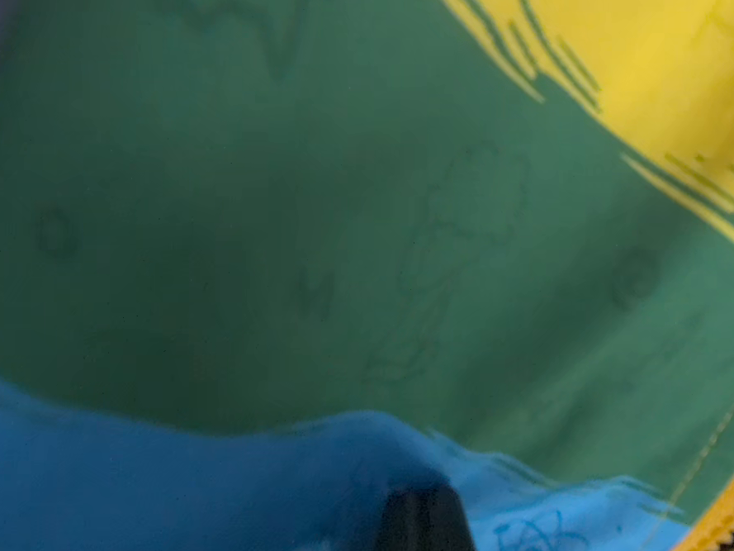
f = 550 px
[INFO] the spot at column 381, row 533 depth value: 8.3cm
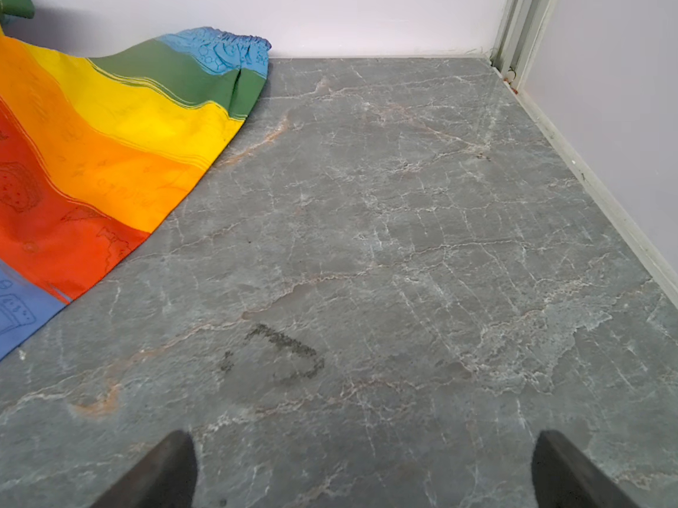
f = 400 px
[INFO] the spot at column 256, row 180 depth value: 27.5cm
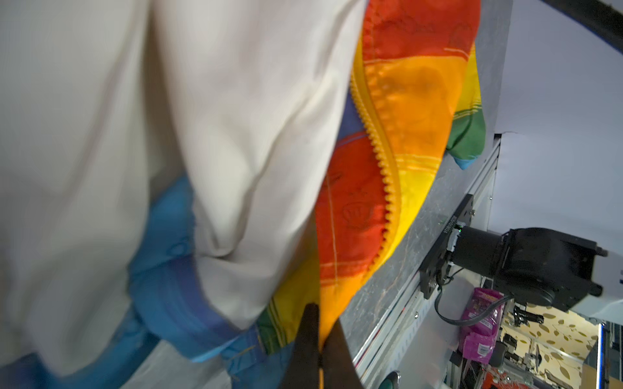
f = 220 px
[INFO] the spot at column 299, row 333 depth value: 7.1cm
